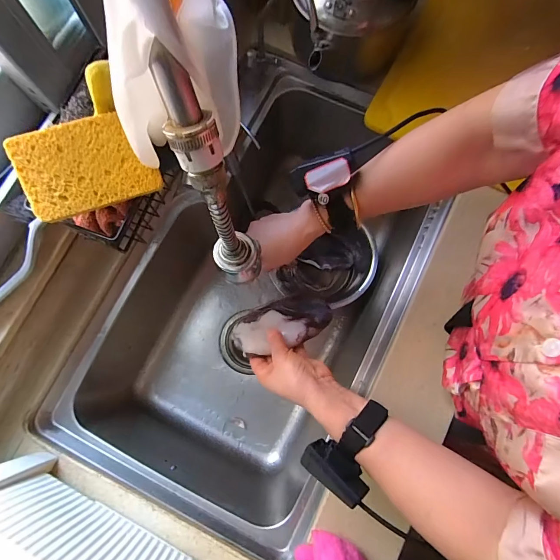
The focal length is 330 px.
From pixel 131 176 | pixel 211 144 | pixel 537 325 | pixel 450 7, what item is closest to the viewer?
pixel 211 144

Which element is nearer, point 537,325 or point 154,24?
point 154,24

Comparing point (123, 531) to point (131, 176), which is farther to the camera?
point (123, 531)

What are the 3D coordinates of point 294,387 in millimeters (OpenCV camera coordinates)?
(15, 122, 361)

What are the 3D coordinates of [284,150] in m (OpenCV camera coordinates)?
(0.008, -0.284, 0.749)

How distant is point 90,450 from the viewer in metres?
0.458

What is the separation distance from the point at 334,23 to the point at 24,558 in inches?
27.64

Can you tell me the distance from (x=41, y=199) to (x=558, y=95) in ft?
1.325

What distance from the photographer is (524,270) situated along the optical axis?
0.246m

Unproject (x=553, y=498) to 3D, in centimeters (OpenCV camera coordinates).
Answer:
(17.0, 13.7, 20.0)

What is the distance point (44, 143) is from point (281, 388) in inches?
12.68

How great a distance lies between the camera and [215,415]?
670mm

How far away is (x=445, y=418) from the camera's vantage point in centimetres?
45.1

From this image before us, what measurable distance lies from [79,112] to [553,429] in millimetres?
440

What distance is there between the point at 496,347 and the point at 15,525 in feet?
1.529

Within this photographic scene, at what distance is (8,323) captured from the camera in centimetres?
39.7

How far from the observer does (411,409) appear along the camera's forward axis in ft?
1.539

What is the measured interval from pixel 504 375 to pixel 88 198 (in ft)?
1.218

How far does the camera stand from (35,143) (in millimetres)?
272

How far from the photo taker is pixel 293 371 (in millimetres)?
367

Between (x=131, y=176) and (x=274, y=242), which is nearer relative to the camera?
(x=131, y=176)

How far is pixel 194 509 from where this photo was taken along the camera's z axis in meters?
0.447

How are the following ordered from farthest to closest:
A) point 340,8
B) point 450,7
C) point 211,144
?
point 450,7 → point 340,8 → point 211,144
